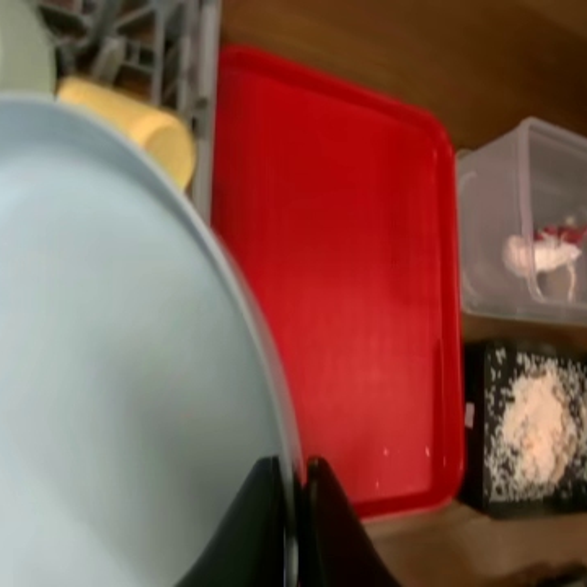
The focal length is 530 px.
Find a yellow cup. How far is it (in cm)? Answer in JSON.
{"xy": [149, 124], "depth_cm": 29.0}
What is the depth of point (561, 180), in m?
0.662
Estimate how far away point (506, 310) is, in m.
0.603
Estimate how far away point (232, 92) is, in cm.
45.9
